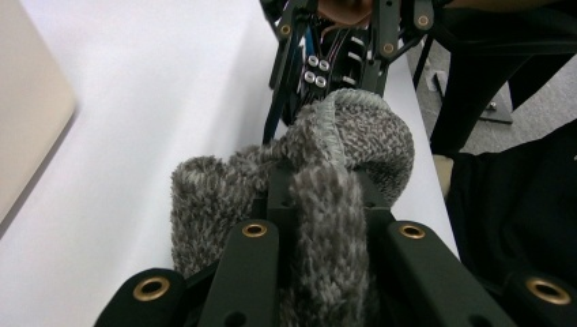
Query: Point [110, 255] and point [287, 205]: which one is nearer to the camera?
Result: Point [287, 205]
Query: Straight-line distance, point [37, 233] to the sock near [320, 198], in inches?
Result: 8.9 inches
Query: distance from camera to the sock near [320, 198], in inches?
Result: 3.0 inches
